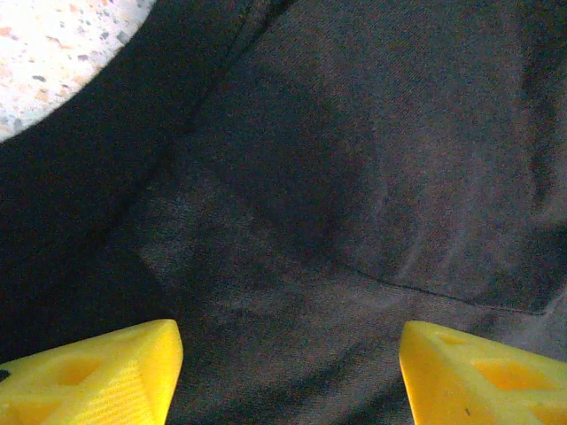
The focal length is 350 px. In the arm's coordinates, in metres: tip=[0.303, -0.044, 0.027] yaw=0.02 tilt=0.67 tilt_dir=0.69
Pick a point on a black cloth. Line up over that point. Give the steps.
Black cloth: at (294, 179)
Where the gripper would land: (260, 318)
Error right in the picture ≈ 0.012 m
Error up in the picture ≈ 0.043 m
Picture right, in the arm's axes = (cos(yaw), sin(yaw)) = (cos(0.02), sin(0.02)) = (1.000, 0.020)
Picture up, in the arm's axes = (-sin(yaw), cos(yaw)) = (-0.020, 1.000)
Move = error right × picture right + error up × picture up = 0.012 × (1.000, 0.020) + 0.043 × (-0.020, 1.000) = (0.011, 0.043) m
New position = tip + move = (0.303, -0.044) + (0.011, 0.043) = (0.314, -0.001) m
Length of the move = √(0.011² + 0.043²) = 0.044 m
Lined up before the move (within 0.02 m)? 0.044 ≥ 0.02, so no
